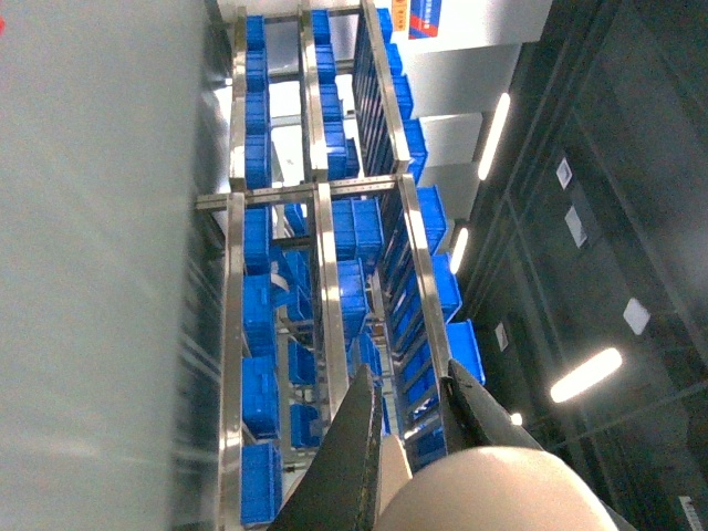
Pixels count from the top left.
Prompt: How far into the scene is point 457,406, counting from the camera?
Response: approx. 8.1 cm

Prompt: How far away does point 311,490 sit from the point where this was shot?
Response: approx. 6.3 cm

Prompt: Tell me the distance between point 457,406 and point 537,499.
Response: approx. 2.2 cm

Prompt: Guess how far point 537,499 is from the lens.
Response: approx. 6.1 cm

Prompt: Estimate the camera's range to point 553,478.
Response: approx. 6.6 cm

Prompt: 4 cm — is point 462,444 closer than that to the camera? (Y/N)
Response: N

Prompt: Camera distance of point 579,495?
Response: approx. 6.3 cm

